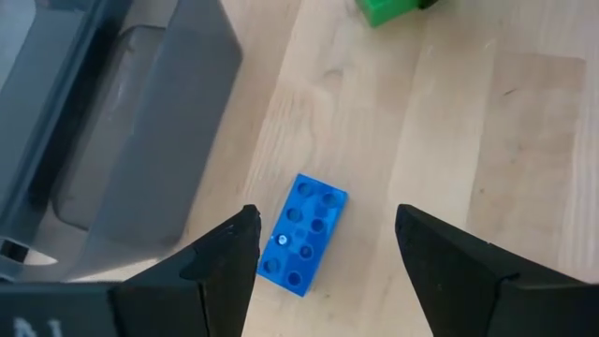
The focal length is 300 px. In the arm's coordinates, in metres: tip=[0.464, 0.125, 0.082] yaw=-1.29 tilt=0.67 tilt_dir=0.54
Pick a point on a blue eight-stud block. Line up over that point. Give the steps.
Blue eight-stud block: at (303, 235)
Spot straight below the gripper: (345, 240)
Gap right in the image: about -0.023 m
Gap up in the image: about 0.001 m
Image right, in the arm's axes = (cos(yaw), sin(yaw)) = (cos(-1.29), sin(-1.29)) = (0.277, -0.961)
Image up, in the arm's axes = (-sin(yaw), cos(yaw)) = (0.961, 0.277)
Move = gap right * image right + gap up * image up = -0.023 * (0.277, -0.961) + 0.001 * (0.961, 0.277) = (-0.005, 0.022) m
Goal = tip + move = (0.464, 0.125) + (-0.005, 0.022) = (0.459, 0.147) m
Length of the move = sqrt((-0.005)^2 + 0.022^2) = 0.023 m
Lined up before moving (within 0.02 m)? 0.023 >= 0.02, so no
